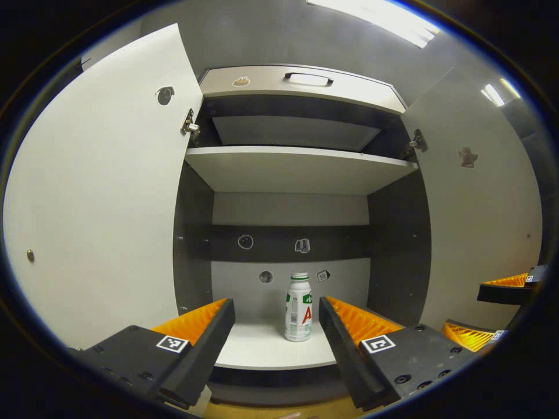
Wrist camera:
Prompt: I want to know how far the cabinet at (290, 169) is from the bottle at (300, 307). (in centimeters) Number only.
Response: 33

Prompt: Compute the depth of the small stickers at (245, 241) in camera coordinates. (in centimeters) Number only.
Response: 50

Prompt: What's the camera's distance to the cabinet at (290, 169)? (in centimeters) Number only.
Response: 38

Prompt: How far is the bottle at (300, 307) from where the picture was taken? (in centimeters) Number only.
Response: 34

Prompt: Quick one: depth of the point at (401, 145)? (in centimeters) Number only.
Response: 36

Prompt: Does the point at (132, 199) lie farther from the camera than the point at (415, 245)? Return a boolean.
Response: False

Prompt: Could you estimate how far the point at (342, 197) is from the camera? (in centimeters) Number only.
Response: 55

